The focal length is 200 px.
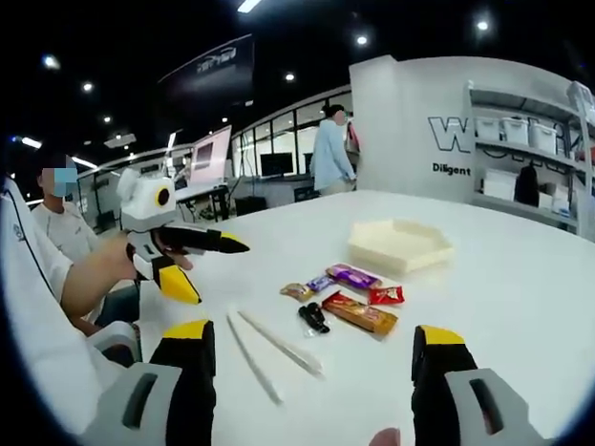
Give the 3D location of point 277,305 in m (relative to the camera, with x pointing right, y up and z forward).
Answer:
(-0.026, -0.103, 0.239)

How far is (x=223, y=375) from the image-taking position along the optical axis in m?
0.135

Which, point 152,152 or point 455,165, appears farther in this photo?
point 152,152

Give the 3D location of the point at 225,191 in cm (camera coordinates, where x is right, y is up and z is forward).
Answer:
(-29.7, 13.2, 79.3)

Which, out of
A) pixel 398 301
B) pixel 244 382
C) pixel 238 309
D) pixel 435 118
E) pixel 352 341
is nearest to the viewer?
pixel 244 382

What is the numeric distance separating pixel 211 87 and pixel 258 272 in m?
0.772

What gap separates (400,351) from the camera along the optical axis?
0.143 m

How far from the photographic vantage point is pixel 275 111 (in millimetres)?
4230

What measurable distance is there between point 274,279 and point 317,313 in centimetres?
11.2

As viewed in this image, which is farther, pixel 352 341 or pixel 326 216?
pixel 326 216

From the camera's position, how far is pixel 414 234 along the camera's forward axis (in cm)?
39.8

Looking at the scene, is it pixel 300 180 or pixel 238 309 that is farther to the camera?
pixel 300 180

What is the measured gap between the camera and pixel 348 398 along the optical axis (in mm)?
108

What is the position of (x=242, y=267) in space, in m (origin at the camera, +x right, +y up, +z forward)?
(-0.100, -0.079, 0.346)

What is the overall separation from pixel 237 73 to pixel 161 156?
17.547 feet

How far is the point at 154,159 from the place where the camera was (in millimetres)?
4339

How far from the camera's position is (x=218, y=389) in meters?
0.119

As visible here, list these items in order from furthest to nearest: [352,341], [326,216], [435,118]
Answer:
[435,118]
[326,216]
[352,341]

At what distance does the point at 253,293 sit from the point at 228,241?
8.2cm

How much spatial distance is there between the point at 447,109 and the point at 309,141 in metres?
2.898

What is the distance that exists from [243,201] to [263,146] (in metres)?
3.174

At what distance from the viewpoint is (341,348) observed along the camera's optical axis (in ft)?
0.533

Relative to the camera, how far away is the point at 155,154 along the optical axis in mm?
4316
